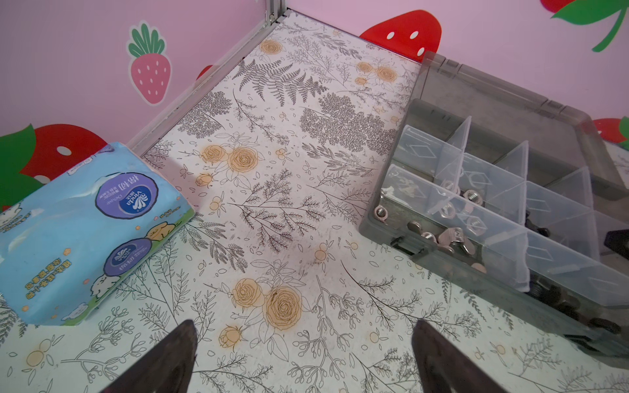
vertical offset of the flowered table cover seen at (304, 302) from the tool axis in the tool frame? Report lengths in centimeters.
It's 10 cm down.
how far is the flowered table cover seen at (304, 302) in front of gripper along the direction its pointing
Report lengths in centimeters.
Estimated 10 cm.
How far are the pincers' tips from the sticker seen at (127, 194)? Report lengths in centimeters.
20 cm.
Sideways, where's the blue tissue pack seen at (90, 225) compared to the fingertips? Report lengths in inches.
7 in left or so.
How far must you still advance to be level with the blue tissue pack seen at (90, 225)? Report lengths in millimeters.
95 mm from the fingertips.
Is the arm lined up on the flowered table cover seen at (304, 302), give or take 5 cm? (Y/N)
N
